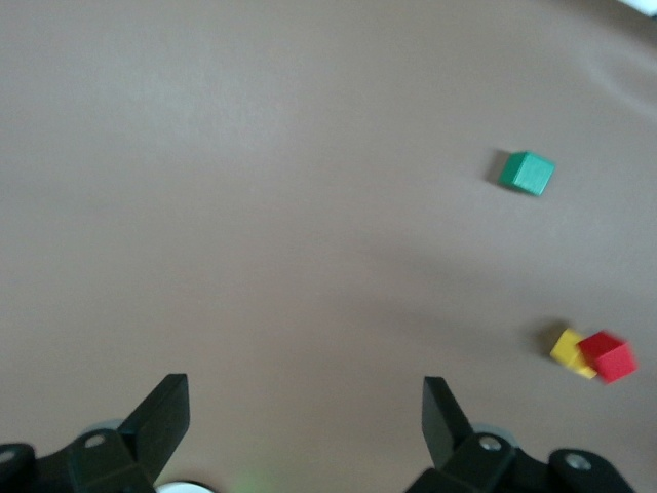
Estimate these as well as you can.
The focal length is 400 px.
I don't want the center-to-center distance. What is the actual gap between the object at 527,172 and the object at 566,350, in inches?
9
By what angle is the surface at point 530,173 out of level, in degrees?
0
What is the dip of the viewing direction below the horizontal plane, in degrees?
80
